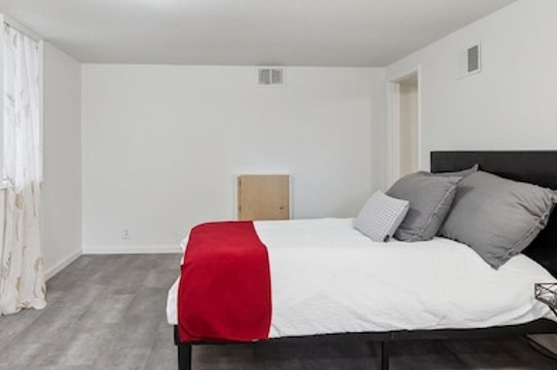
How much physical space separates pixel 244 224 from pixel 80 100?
9.72 feet

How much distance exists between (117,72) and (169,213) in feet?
6.16

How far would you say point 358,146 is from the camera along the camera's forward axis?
513 cm

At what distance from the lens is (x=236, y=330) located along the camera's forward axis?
2.12 meters

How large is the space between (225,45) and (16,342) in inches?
119

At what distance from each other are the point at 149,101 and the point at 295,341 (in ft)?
11.6

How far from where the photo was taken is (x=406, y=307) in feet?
7.27

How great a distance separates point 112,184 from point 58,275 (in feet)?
4.02

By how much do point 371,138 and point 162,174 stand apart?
274 centimetres

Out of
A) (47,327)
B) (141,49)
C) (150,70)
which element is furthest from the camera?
(150,70)

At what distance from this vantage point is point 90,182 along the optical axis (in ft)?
15.3

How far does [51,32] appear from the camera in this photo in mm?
3275

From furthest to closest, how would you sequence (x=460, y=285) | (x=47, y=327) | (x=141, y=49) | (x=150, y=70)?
(x=150, y=70)
(x=141, y=49)
(x=47, y=327)
(x=460, y=285)

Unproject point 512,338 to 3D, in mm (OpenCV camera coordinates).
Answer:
(1579, 1025, 2882)

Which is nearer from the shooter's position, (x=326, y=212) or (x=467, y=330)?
(x=467, y=330)

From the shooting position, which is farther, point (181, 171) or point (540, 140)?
point (181, 171)

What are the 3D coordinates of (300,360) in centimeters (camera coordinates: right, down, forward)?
(12, 107, 252)

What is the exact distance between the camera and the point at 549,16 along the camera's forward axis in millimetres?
2529

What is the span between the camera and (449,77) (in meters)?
3.64

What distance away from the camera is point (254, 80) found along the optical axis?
15.8 ft

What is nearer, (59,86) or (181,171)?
(59,86)

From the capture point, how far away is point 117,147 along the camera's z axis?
466 cm

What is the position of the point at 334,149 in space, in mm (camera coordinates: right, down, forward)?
(710, -488, 5082)
